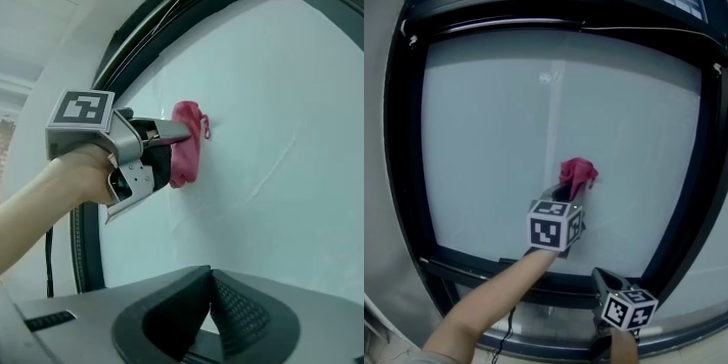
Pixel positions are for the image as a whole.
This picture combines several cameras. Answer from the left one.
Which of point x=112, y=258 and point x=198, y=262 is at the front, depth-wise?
point x=198, y=262
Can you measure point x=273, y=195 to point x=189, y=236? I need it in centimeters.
roughly 15.5 centimeters
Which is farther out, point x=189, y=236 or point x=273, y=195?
point x=189, y=236
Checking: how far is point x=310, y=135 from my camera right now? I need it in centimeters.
roughly 15.0 centimeters
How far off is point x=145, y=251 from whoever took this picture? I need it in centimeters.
roughly 34.0 centimeters
